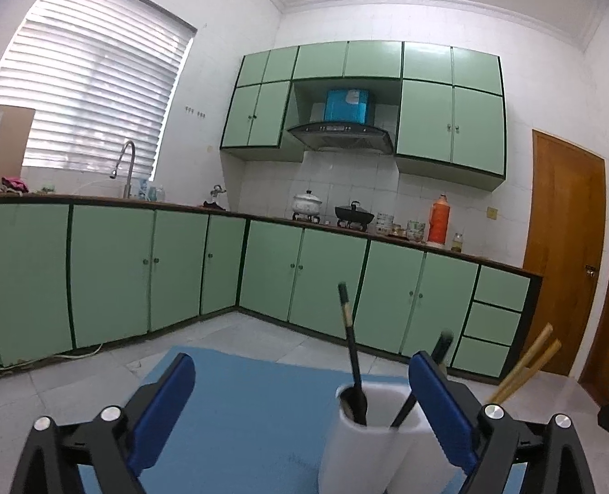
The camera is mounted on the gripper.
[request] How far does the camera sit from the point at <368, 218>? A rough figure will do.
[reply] Close to 2.0 m.
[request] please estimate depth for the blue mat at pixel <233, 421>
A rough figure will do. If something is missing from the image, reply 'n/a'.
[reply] Around 0.3 m.
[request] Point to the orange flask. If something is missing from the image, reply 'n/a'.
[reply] <438, 219>
